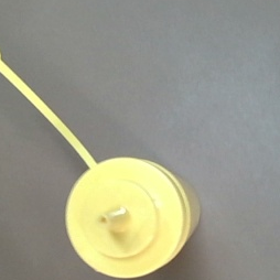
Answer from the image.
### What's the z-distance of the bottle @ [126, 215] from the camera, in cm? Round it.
Around 20 centimeters.

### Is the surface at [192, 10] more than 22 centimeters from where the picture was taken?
Yes.

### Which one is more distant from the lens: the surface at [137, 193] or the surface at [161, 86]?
The surface at [161, 86].

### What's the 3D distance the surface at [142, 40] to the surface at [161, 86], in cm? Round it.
Around 5 centimeters.

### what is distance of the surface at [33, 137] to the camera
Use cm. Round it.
Around 40 centimeters.

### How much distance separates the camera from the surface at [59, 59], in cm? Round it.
Around 40 centimeters.

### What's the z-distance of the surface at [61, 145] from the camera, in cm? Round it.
Around 39 centimeters.

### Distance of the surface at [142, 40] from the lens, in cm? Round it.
Around 39 centimeters.

